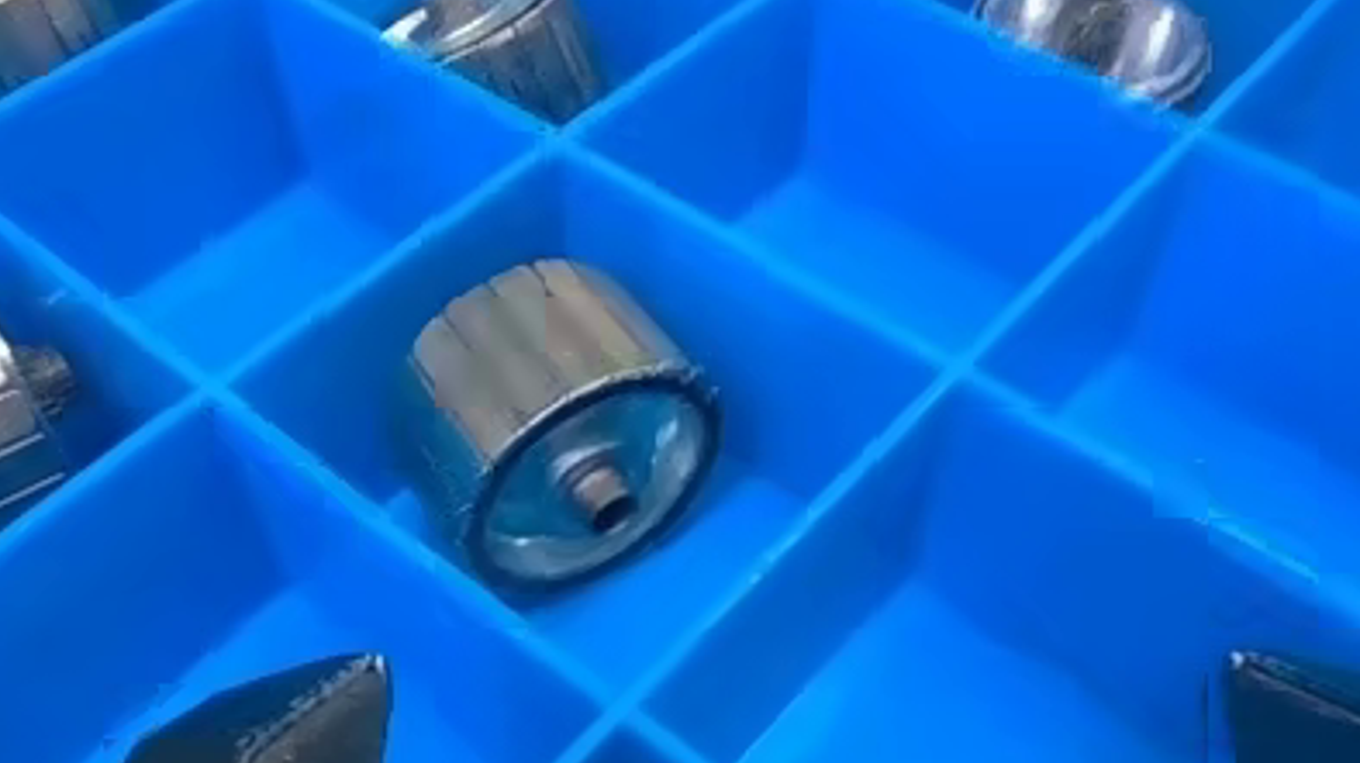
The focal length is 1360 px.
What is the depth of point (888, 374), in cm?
14.6
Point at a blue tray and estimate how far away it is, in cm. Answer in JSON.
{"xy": [1358, 364], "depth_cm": 16.3}
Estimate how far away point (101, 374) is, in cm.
15.4
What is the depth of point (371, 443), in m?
0.161
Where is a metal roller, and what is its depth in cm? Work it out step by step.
Position in the image: (560, 419)
Edges: (446, 307), (648, 543)
Size in the image = sqrt((648 - 446)^2 + (543 - 307)^2) = 311 px
True size ≈ 3.6 cm
Distance from the camera = focal length * true size / size in the image = 1360 * 3.6 / 311 = 15.7 cm
